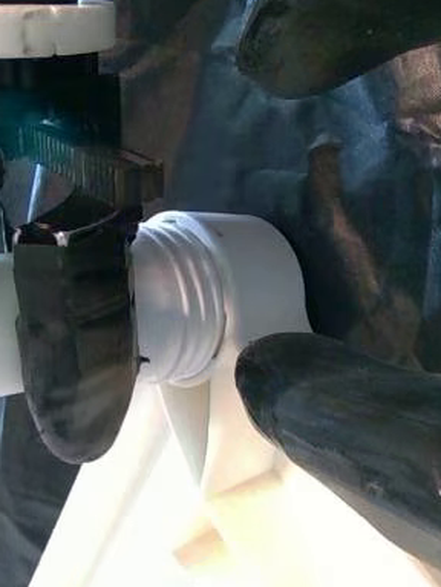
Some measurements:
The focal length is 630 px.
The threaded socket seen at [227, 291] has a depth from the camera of 15 cm.
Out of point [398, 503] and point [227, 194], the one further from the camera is point [227, 194].
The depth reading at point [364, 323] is 17 cm.
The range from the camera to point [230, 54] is 19 cm.
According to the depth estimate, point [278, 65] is 9 cm from the camera.
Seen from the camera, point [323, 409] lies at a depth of 7 cm.
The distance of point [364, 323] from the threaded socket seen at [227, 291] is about 4 cm.
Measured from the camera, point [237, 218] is 17 cm away.
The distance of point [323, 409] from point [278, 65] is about 5 cm.
